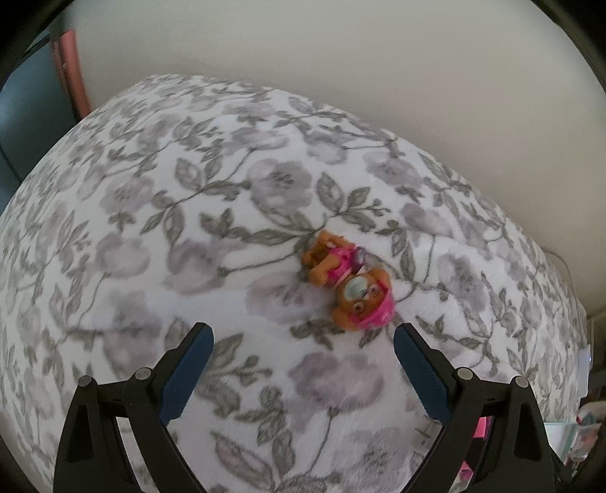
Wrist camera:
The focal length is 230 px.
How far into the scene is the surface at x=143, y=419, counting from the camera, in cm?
About 4.3 cm
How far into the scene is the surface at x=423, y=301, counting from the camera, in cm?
About 17.4 cm
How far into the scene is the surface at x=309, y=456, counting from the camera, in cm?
About 11.9 cm
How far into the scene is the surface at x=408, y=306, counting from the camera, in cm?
About 17.3 cm
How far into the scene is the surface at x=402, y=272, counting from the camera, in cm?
About 18.7 cm
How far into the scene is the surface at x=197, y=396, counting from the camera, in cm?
About 12.8 cm
